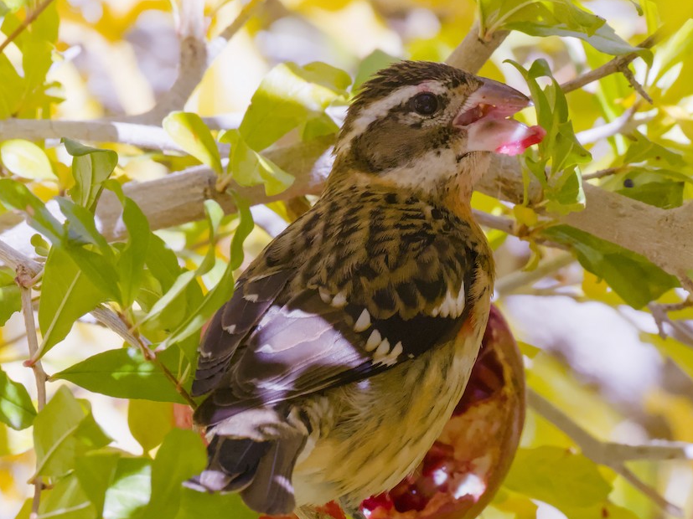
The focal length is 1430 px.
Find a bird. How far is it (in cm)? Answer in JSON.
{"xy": [362, 306], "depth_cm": 43.9}
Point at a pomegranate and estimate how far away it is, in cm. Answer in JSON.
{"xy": [443, 463], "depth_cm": 46.2}
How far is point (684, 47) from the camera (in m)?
0.499
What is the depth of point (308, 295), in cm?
44.2
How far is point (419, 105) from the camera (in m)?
0.523
